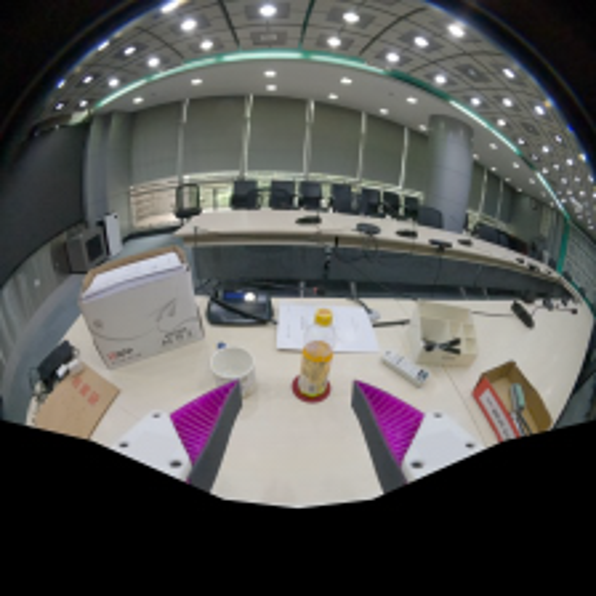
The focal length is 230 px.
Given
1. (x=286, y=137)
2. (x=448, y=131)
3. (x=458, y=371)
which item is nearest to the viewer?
(x=458, y=371)

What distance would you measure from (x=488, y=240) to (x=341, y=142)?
12.770ft

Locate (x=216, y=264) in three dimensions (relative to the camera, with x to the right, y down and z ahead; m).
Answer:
(-0.764, -0.307, 2.081)

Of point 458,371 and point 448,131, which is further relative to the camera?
point 448,131

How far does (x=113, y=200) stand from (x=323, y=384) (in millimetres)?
4834

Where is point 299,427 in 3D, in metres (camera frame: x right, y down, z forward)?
(0.002, 0.262, 0.419)

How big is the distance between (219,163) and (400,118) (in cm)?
445.7

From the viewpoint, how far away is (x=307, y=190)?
4.71 metres

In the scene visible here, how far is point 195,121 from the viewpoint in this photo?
3438 mm

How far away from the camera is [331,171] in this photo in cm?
489.8

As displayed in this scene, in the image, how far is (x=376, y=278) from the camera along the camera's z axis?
7.426ft

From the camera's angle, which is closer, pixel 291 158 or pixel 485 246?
pixel 485 246

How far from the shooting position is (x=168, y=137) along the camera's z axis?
3.43 meters

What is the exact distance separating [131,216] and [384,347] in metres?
5.44

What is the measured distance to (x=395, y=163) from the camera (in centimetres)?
507.2

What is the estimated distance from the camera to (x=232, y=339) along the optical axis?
63.6cm

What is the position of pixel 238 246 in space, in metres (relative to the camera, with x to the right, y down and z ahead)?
(-0.545, -0.465, 2.030)

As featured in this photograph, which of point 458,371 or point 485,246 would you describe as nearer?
point 458,371

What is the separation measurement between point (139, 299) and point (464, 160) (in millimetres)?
5121

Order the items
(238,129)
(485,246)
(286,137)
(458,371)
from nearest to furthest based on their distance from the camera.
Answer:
(458,371) < (485,246) < (238,129) < (286,137)

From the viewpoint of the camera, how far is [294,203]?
470.7cm

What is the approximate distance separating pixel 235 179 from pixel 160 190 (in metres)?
1.70

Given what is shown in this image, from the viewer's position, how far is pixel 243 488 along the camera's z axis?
0.29m
